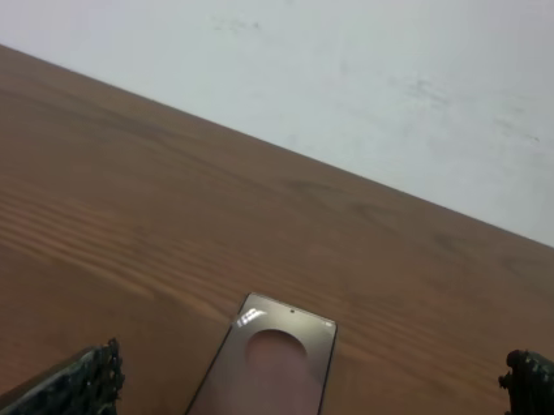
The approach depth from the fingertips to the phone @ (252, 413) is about 11.5 centimetres.
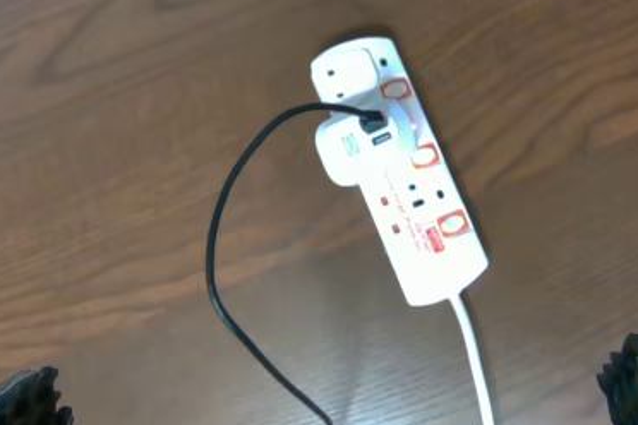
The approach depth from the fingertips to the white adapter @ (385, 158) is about 29.3 centimetres.
